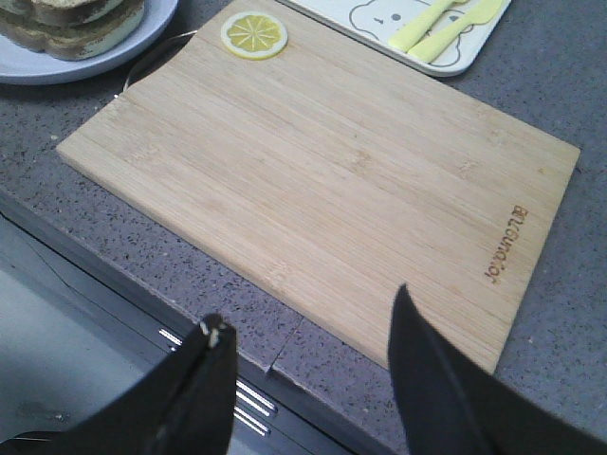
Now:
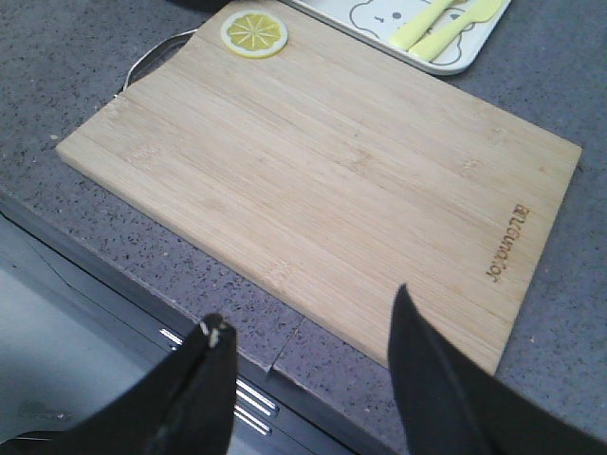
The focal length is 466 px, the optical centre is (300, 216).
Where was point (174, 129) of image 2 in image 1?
[174, 130]
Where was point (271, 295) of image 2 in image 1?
[271, 295]
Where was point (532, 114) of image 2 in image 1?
[531, 115]
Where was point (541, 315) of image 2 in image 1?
[539, 316]
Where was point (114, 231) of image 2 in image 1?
[113, 231]
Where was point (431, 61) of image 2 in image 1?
[430, 62]
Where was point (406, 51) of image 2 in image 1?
[405, 53]
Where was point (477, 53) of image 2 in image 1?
[476, 55]
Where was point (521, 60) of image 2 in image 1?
[519, 62]
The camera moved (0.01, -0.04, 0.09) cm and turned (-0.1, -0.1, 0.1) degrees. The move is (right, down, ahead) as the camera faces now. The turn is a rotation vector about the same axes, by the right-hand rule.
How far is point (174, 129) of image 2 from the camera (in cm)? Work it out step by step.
Same point in image 1: (174, 130)
Lens distortion: small
Corrected for the turn = (174, 130) rotated by (0.1, 0.1, -0.1) degrees = (175, 129)
Shift in x = 175 - 174 = 1 px, too small to triangulate
Depth by eye ≈ 35.2 cm
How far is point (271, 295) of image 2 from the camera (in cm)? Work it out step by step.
Same point in image 1: (271, 295)
Lens distortion: small
Corrected for the turn = (271, 295) rotated by (0.1, 0.1, -0.1) degrees = (272, 294)
Shift in x = 272 - 271 = 1 px, too small to triangulate
Depth by eye ≈ 30.9 cm
